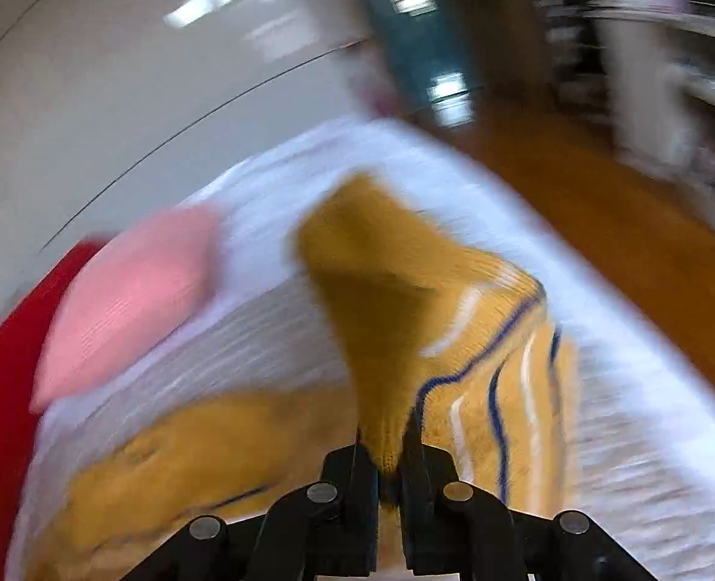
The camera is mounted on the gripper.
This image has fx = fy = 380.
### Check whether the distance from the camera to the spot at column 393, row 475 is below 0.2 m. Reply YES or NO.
YES

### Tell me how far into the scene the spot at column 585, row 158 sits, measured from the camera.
approx. 1.43 m

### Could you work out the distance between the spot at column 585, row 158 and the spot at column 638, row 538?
approx. 1.73 m

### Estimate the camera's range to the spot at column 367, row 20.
approx. 2.09 m

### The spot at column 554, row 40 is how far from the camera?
approx. 1.51 m

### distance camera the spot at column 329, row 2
approx. 1.54 m

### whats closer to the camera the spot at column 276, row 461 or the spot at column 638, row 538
the spot at column 638, row 538

